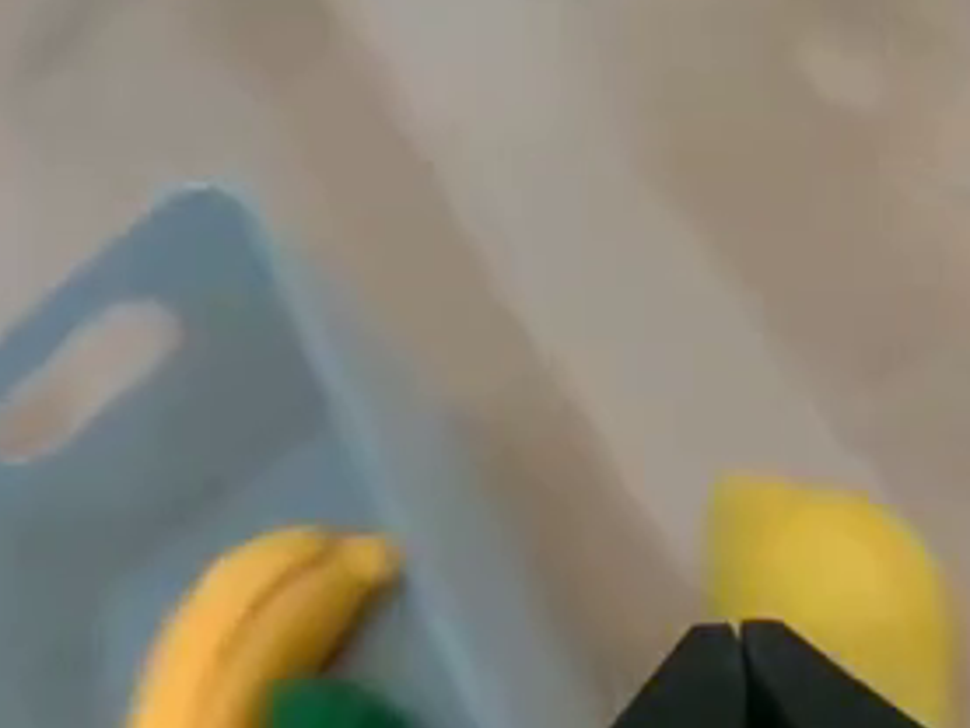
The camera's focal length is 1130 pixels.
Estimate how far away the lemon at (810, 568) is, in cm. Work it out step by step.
Real span ≈ 5.1 cm
Edges: (709, 516), (958, 644)
Span in the image = √((958 - 709)² + (644 - 516)²) = 280 px
Depth = focal length × real span / span in the image = 1130 × 5.1 / 280 = 20.6 cm
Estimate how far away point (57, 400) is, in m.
0.367
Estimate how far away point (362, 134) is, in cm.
35.4
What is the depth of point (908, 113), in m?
0.270
